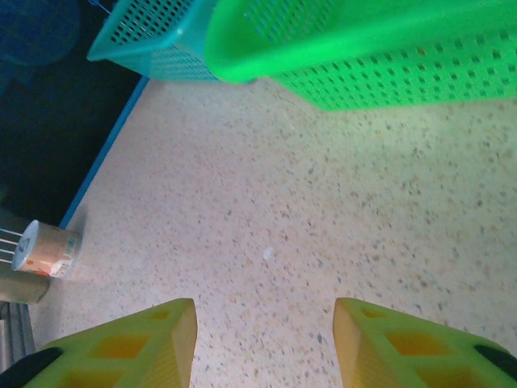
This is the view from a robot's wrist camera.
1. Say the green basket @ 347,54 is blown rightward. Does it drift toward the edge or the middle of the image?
the edge
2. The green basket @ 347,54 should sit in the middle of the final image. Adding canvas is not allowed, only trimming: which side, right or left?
left
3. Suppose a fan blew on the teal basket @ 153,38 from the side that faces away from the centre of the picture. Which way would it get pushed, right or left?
right
